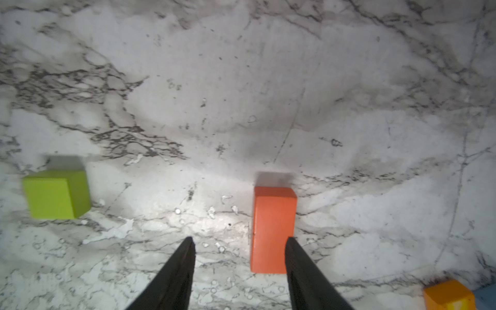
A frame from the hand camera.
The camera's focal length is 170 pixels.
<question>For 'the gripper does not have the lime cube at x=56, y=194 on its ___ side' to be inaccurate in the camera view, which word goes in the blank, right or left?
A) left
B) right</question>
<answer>A</answer>
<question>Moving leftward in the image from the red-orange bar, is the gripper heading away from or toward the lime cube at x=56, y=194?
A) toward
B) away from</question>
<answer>A</answer>
